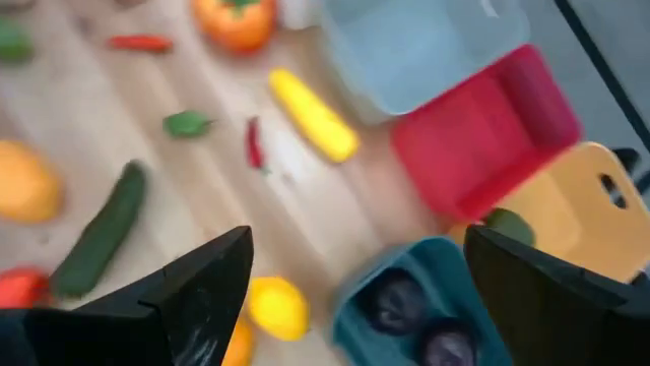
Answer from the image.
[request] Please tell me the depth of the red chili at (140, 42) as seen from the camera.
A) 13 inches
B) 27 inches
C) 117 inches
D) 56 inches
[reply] A
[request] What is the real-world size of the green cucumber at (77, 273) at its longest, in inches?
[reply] 5 inches.
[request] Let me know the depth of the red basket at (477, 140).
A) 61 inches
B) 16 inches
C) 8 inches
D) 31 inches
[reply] B
